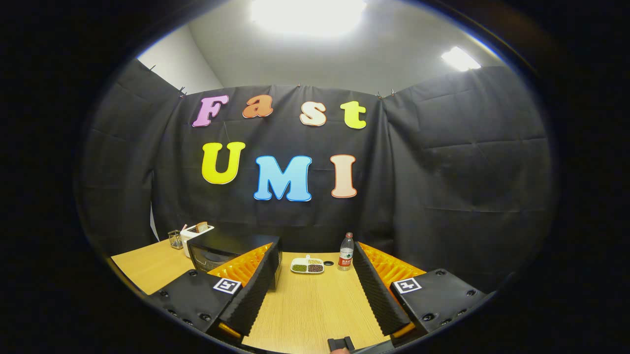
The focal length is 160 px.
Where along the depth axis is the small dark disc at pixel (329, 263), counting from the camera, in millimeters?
Maybe 632 mm.

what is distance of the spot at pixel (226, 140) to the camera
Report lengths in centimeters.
About 91.2 cm from the camera.

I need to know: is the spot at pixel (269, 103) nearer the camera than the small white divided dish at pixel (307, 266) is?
No

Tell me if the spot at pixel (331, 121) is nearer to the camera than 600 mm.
No

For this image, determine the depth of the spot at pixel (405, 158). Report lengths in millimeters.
849 mm from the camera.

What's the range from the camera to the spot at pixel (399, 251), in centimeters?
That's 73.4 cm.

